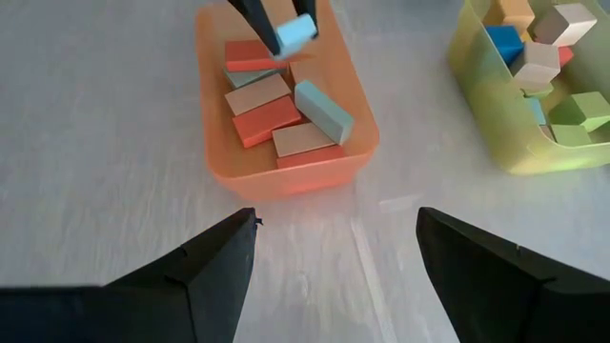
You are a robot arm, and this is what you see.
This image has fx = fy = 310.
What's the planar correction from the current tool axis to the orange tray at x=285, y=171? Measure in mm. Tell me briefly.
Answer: Move 24 mm left and 21 mm down.
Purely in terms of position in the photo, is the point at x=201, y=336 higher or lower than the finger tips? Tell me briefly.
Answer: The point at x=201, y=336 is lower in the photo.
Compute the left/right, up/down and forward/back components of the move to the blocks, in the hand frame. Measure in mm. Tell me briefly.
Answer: About 37 mm left, 8 mm up and 202 mm forward.
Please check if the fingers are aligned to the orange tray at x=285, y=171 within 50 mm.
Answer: Yes
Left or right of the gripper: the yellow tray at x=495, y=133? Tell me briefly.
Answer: Right, as far as I can tell.
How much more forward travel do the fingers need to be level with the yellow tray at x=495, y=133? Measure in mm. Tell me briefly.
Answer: 188 mm.
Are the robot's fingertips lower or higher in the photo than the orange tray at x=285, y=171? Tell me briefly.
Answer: In the photo, the robot's fingertips appear lower than the orange tray at x=285, y=171.
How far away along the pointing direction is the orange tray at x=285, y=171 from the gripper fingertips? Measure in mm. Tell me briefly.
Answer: It's 108 mm.
